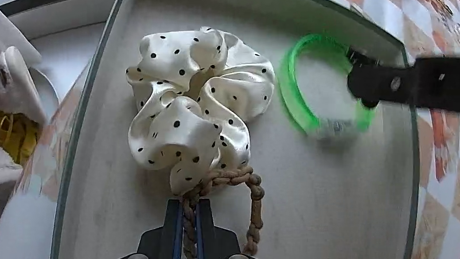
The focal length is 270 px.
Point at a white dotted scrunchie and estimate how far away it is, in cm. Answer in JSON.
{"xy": [198, 85], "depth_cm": 13.2}
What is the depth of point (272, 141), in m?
0.16
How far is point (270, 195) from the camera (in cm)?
15.0
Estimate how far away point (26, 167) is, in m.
0.15
